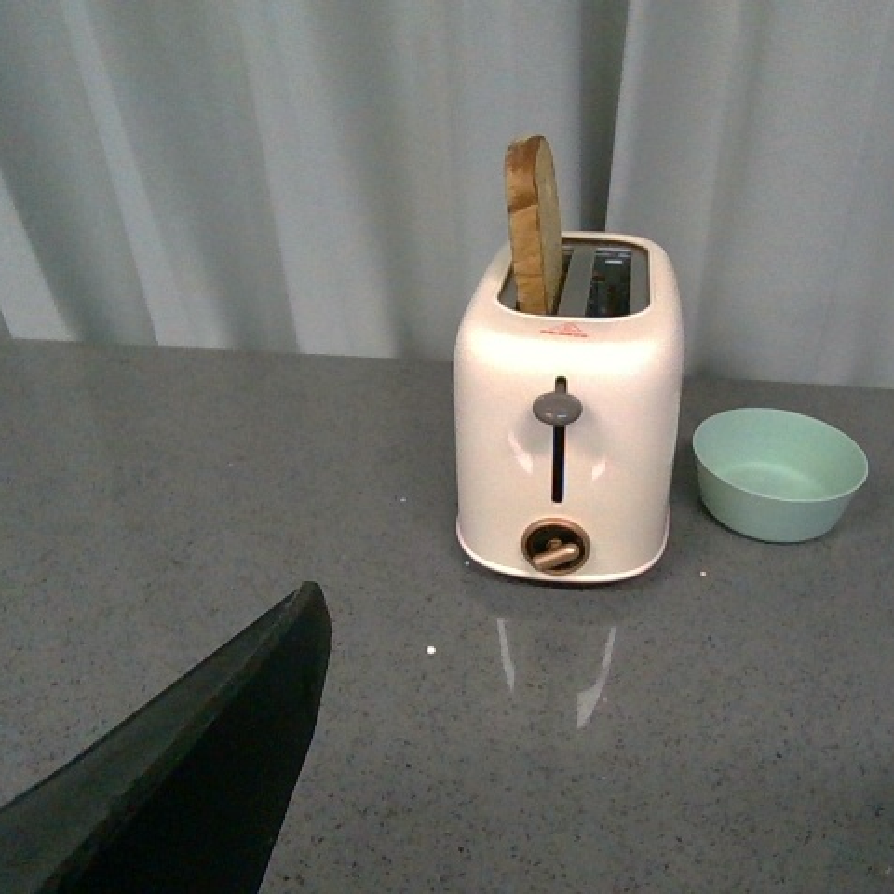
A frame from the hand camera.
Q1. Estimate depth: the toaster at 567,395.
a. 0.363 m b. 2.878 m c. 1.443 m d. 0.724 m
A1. a

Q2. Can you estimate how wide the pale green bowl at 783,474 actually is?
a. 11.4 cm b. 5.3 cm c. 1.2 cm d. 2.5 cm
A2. a

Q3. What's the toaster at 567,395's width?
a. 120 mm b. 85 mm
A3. a

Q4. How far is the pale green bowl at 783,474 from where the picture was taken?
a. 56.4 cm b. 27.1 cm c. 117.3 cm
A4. a

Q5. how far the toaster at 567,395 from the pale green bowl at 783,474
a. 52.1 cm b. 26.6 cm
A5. b

